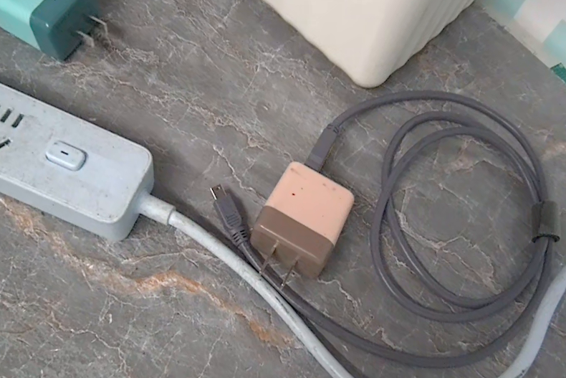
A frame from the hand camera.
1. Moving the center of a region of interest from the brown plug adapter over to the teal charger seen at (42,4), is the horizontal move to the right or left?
left
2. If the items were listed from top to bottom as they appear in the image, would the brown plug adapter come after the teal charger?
yes
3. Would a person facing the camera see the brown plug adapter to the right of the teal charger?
no
